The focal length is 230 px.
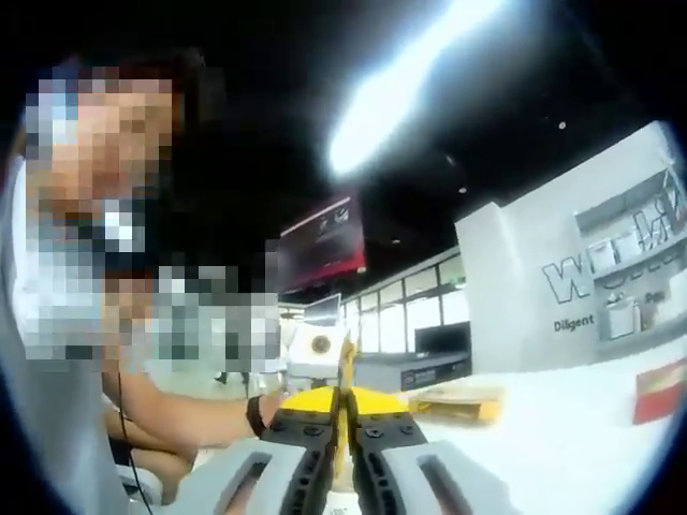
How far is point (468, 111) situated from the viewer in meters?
1.47

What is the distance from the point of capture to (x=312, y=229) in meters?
0.90

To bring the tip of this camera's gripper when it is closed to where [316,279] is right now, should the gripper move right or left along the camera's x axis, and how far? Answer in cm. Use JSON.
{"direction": "left", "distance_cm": 11.9}

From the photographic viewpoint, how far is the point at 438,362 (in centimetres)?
232.4

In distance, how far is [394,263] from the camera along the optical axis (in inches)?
168.95

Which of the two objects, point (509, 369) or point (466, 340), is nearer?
point (509, 369)

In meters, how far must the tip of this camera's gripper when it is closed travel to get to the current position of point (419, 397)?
0.50

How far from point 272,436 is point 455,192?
3.12 metres

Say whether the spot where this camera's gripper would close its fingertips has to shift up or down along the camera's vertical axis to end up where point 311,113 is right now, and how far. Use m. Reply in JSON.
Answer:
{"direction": "up", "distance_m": 1.499}

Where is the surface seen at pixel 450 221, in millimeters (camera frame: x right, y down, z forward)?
(1593, -874, 3081)

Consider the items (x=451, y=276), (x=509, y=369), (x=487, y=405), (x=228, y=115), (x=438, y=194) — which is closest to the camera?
(x=487, y=405)

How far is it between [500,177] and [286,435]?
10.700ft

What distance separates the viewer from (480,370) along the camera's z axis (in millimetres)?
2304

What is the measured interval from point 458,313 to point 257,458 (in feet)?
12.94

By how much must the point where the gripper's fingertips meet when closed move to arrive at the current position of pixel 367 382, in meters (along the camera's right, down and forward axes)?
(0.249, 1.151, 2.299)

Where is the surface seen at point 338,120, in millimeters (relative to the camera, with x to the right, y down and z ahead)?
(-59, -1414, 1648)

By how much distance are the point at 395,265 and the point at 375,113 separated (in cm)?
327.2

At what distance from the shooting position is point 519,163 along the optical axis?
1922 mm

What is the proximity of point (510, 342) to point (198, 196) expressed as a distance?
4.11 meters

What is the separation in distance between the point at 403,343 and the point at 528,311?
2772 millimetres

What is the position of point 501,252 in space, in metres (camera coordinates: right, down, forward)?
(1.955, -0.331, 2.313)

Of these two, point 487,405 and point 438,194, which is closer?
point 487,405

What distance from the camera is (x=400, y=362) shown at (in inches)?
89.50

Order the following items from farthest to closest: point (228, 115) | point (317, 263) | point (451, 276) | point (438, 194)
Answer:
point (451, 276) → point (438, 194) → point (228, 115) → point (317, 263)

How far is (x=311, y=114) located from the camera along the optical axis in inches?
61.52

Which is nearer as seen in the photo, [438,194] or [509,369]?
[509,369]

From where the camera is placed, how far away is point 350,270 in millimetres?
732
